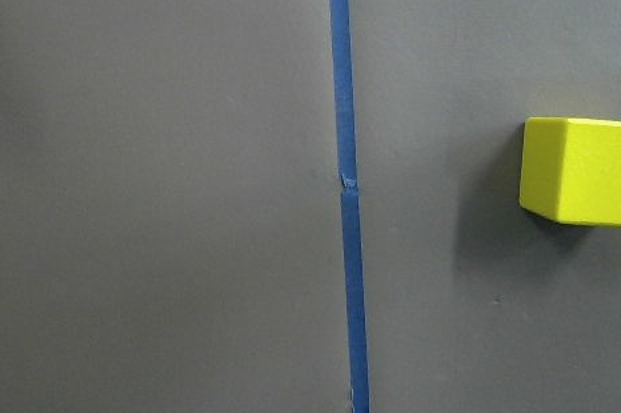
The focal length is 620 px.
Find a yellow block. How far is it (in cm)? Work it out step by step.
Location: (592, 171)
Edge pixels: (591, 223), (599, 120)
Size in the image = √((599 - 591)² + (223 - 120)²) = 103 px
True size ≈ 4.8 cm
Depth = focal length · true size / size in the image = 620 · 4.8 / 103 = 28.9 cm
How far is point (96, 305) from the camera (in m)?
0.352
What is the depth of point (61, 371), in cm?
35.5
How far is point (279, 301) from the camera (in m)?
0.347
